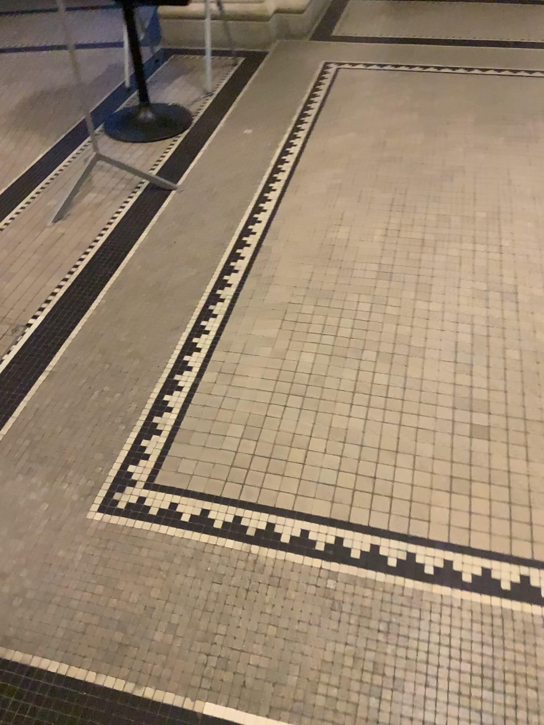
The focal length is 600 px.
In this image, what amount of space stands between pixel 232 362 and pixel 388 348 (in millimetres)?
458

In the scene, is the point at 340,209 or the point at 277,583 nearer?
the point at 277,583

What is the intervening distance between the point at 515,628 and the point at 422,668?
206mm

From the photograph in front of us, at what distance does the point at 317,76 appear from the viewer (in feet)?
10.8

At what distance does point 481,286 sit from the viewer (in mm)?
1946

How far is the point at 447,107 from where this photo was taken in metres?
2.96

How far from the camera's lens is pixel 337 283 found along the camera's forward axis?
1985mm

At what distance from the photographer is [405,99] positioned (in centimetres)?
305

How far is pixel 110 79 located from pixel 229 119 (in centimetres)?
91

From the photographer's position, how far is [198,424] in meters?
1.58

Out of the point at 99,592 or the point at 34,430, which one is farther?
the point at 34,430

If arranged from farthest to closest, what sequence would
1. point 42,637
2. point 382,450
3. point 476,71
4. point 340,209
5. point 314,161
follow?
point 476,71 > point 314,161 > point 340,209 > point 382,450 > point 42,637

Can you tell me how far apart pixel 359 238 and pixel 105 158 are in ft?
3.93

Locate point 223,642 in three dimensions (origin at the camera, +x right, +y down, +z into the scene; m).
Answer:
(-0.09, 0.57, 1.18)

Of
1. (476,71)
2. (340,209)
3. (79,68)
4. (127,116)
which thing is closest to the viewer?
(340,209)

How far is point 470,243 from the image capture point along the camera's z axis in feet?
6.95

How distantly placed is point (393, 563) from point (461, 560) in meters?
0.14

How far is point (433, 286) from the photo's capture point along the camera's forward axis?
1.96m

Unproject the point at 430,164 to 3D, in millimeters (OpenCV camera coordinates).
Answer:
(679, -810, 2545)

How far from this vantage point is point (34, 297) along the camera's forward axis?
1986 millimetres

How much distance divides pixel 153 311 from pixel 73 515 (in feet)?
2.42

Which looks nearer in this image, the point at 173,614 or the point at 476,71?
the point at 173,614

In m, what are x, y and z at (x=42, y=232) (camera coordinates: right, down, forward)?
(-0.87, -0.47, 2.28)
